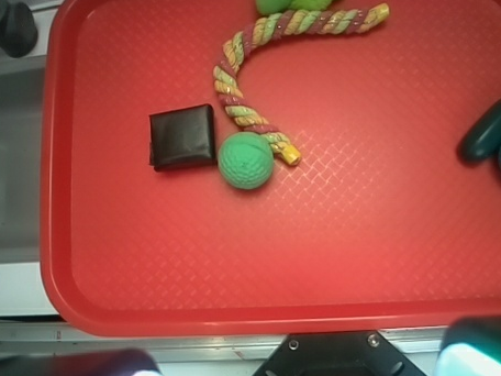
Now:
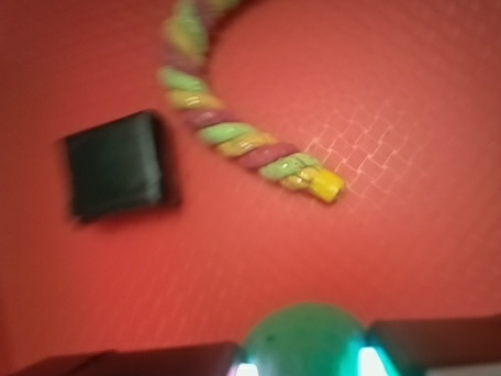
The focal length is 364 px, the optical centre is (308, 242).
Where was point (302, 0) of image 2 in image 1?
[306, 52]
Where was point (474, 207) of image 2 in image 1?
[388, 180]
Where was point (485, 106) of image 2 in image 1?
[400, 126]
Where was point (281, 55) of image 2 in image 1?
[290, 81]
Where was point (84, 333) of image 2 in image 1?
[141, 227]
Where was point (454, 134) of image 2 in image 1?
[381, 139]
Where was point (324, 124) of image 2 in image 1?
[309, 123]
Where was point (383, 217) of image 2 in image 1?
[336, 179]
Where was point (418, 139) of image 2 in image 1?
[360, 138]
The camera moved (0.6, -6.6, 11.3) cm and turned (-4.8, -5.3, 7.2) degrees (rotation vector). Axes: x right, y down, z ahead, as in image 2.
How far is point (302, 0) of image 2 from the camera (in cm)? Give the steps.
In image 1: (306, 52)
Lens distortion: too large to triangulate
Depth by eye ≈ 16.2 cm
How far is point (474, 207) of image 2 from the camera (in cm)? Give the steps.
In image 1: (388, 180)
Lens distortion: small
Corrected for the turn = (388, 180) rotated by (4.8, 5.3, -7.2) degrees = (415, 134)
Parallax in y = 134 - 207 = -73 px
Pixels from centre = 134 - 242 = -108 px
Depth = (focal length · move down - pixels from centre · move ahead) / parallax = (364 · (-6.6) - (-108) · 11.3) / (-73) = (-2402.4 - (-1220.4)) / (-73) = -1182 / (-73) = 16.2 cm
